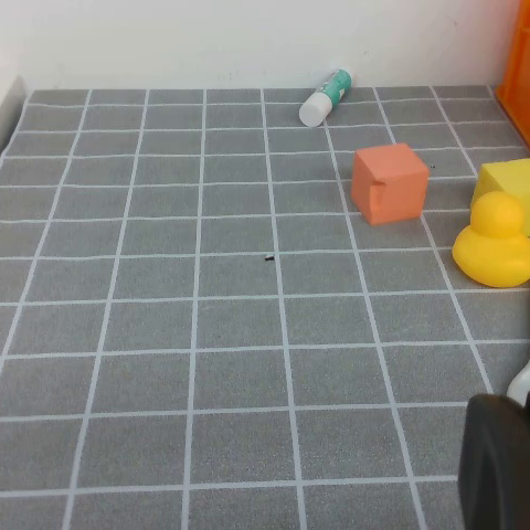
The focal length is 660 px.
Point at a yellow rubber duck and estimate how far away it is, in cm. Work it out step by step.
Pixel: (494, 253)
Edges: (481, 283), (520, 205)
Size in the image = √((520 - 481)² + (283 - 205)²) = 87 px
Physical size ≈ 5.0 cm
Depth = focal length · physical size / size in the image = 660 · 5.0 / 87 = 37.9 cm
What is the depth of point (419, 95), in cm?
59.6
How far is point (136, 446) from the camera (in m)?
0.315
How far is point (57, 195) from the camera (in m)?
0.481
